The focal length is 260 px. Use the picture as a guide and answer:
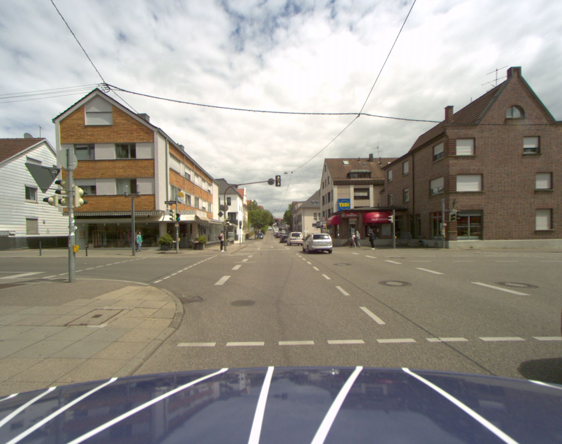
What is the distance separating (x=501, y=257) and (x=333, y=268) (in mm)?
12023

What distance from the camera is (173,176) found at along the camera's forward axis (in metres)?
23.7

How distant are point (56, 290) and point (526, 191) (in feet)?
99.6

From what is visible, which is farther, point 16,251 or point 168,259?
point 16,251

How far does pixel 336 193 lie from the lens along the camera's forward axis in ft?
145

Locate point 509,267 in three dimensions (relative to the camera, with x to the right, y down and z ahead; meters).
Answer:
(10.08, 2.02, 11.85)

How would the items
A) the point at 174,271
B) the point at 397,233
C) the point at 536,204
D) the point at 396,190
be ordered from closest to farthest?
the point at 174,271
the point at 536,204
the point at 397,233
the point at 396,190

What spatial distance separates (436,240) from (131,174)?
26385 millimetres

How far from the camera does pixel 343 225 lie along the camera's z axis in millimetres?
30113

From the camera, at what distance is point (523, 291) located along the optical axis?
7176 mm

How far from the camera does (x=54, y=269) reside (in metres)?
11.2

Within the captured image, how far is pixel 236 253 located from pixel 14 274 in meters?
13.4

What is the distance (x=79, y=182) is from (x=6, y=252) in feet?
24.1

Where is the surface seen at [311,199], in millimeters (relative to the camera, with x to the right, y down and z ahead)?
(7668, -5470, 67634)

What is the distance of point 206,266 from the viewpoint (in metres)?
12.3

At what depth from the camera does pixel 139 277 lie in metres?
9.39

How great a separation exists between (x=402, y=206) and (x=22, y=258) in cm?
3325

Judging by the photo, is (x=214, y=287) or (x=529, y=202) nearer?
(x=214, y=287)

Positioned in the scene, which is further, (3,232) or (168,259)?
(3,232)

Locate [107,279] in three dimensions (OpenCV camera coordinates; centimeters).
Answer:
(-630, 208, 916)

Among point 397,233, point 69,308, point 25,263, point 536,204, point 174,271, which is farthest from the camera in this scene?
point 397,233

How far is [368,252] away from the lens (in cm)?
2078

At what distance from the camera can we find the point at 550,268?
37.7ft
